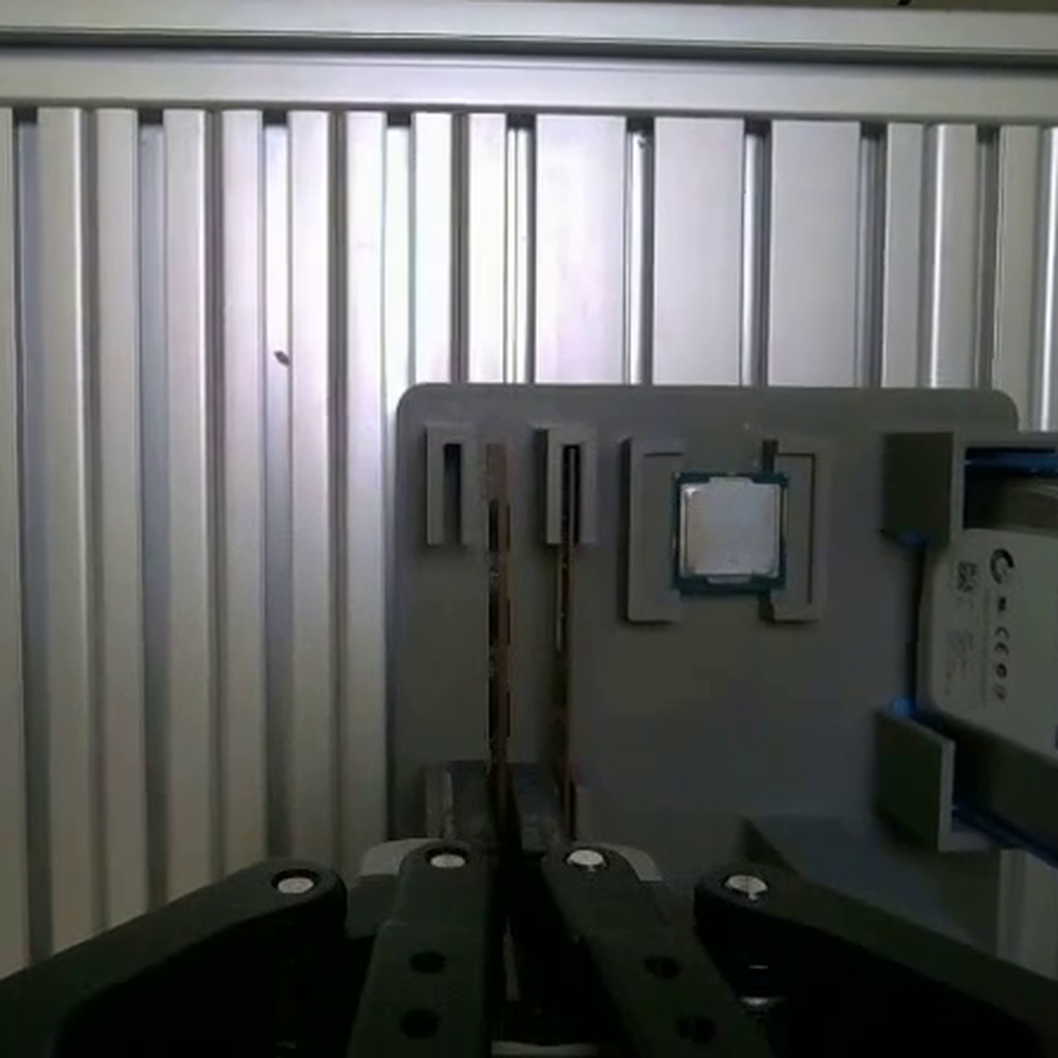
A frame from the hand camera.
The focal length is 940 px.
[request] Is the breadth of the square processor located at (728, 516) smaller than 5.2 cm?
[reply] Yes
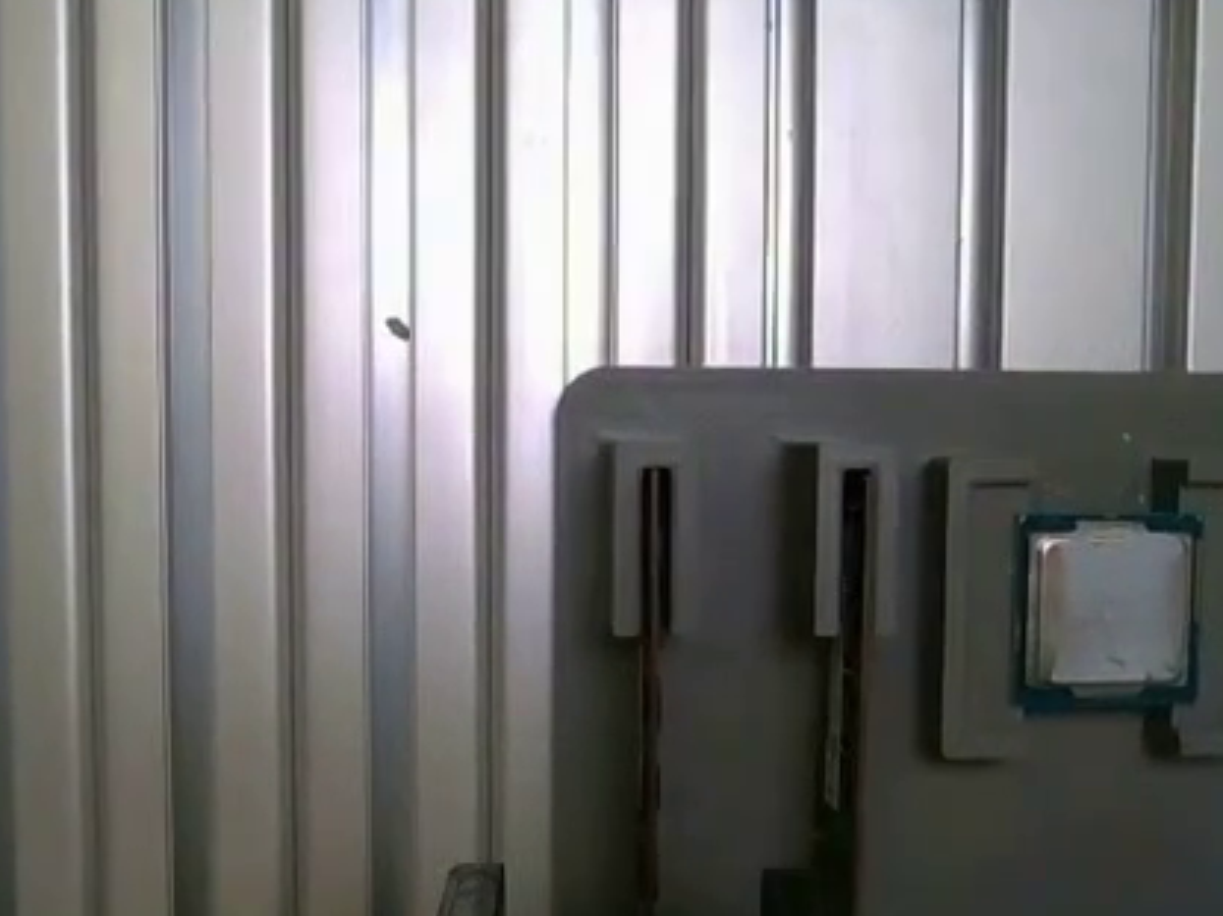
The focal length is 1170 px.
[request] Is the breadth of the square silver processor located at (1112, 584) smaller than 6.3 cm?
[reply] Yes
